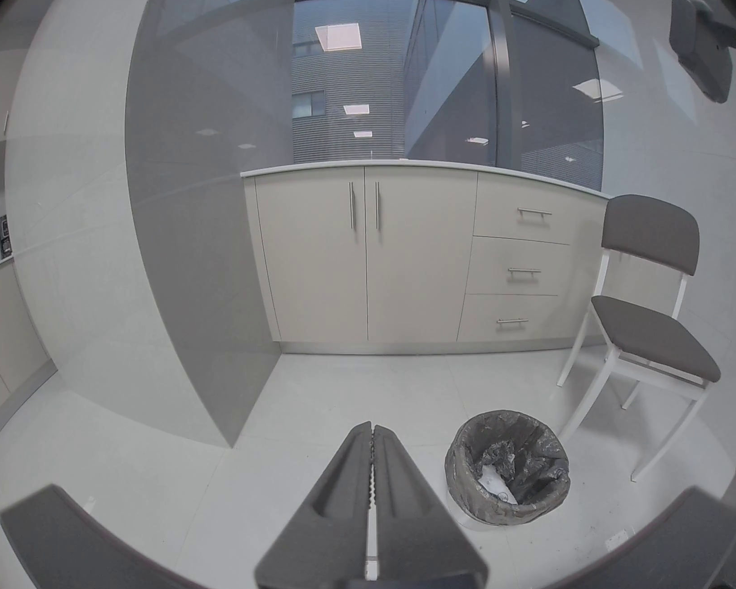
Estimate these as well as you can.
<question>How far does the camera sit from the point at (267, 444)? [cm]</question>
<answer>61.1 cm.</answer>
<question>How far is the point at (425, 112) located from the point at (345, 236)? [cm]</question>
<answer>83.7 cm.</answer>
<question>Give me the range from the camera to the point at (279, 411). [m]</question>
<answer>0.743 m.</answer>
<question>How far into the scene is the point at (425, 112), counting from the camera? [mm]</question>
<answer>992 mm.</answer>
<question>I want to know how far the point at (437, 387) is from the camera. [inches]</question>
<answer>33.5 in.</answer>
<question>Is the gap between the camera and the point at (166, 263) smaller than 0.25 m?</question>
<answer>No.</answer>
